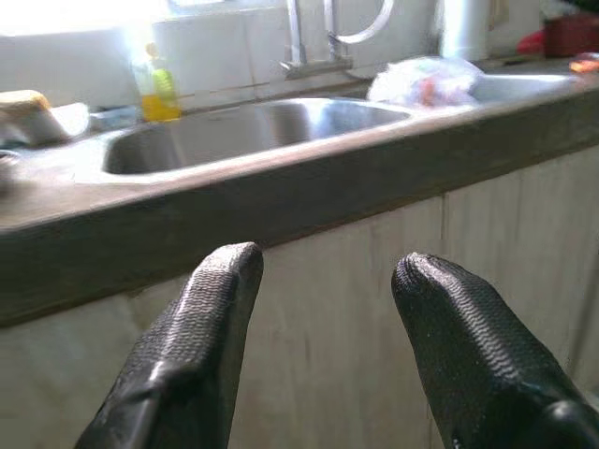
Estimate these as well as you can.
Say someone nudges the steel sink basin at (207, 137) straight away from the middle of the picture. Would it slide left or right?
left

Is the steel sink basin at (207, 137)'s pixel x-coordinate less than half the image width?
yes

